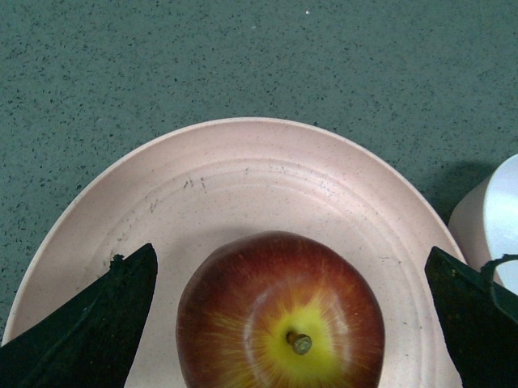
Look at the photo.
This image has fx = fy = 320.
**Question:** Which side of the fingers is the plate seen at (211, 183) on, and how far over (cm)? Digits only. Use signs: + is left.
**Answer:** 3.7

**Question:** Which ways, and how much each, should the gripper shift so its fingertips land on the apple seen at (278, 313) (cm)? Digits only. Count left and up and forward as positive.
**Answer:** 0.4, -1.5, -0.9

**Question:** how far ahead of the gripper tips is the plate seen at (211, 183) along its axis
In cm, please. Digits only.
**Answer:** 8.8

**Question:** Please estimate how far the bowl seen at (482, 224) lies ahead of the gripper tips along its pointing axis. In cm, please. Digits only.
**Answer:** 5.8

**Question:** Tell me the sideways offset of the bowl seen at (482, 224) relative to the end effector. In cm, please. Digits only. Count left as positive.
**Answer:** -10.6

